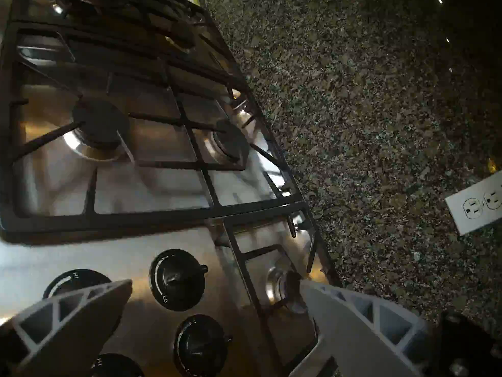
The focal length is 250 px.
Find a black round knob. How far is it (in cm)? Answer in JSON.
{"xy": [176, 273], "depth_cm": 26.4}
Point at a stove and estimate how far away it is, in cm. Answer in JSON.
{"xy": [121, 178], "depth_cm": 30.3}
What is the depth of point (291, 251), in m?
0.415
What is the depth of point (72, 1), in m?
0.319
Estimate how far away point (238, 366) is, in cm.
27.3
